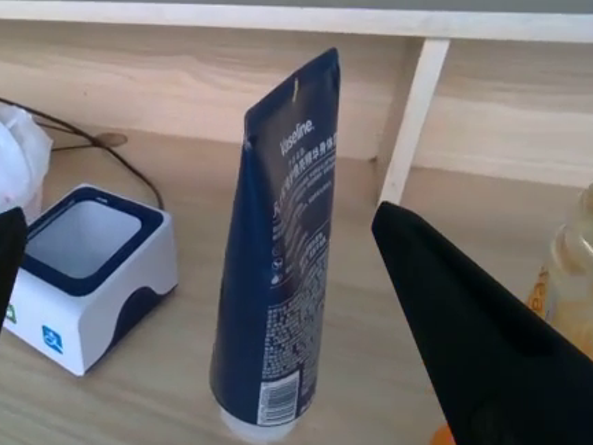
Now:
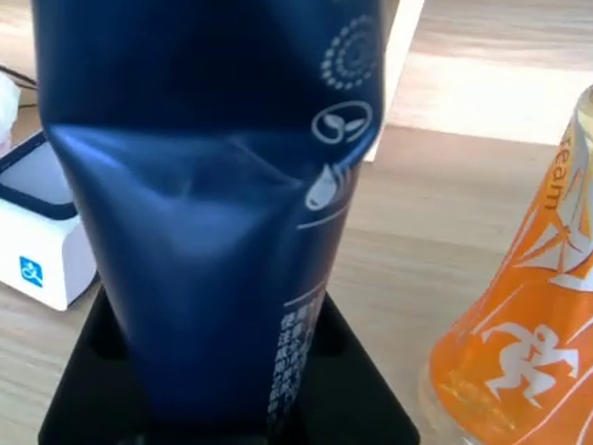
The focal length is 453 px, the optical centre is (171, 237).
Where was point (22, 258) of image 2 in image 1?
[44, 327]
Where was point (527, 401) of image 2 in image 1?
out of view
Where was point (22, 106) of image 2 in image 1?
[56, 148]
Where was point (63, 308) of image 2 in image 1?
[81, 374]
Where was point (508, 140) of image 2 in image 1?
[543, 183]
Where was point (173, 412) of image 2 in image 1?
out of view
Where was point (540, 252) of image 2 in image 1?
hidden
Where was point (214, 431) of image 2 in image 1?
out of view
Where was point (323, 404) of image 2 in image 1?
out of view
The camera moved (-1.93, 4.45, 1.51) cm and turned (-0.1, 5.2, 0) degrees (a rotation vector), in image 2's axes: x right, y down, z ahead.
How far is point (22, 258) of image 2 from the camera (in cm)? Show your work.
In image 1: (44, 327)
Lens distortion: small
Without the rotation = (44, 327) rotated by (0.1, -5.2, 0) degrees = (-2, 329)
Shift in y = 329 - 258 = 71 px
Pixels from centre = 329 - 237 = 92 px
Depth = (focal length × move down - pixels from centre × move ahead) / shift = (453 × 4.45 - 92 × 1.51) / 71 = (2015.85 - 138.92) / 71 = 1876.93 / 71 = 26.4 cm
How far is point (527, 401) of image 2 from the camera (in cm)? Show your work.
In image 1: out of view, so can't triangulate
Depth ≈ 16.8 cm
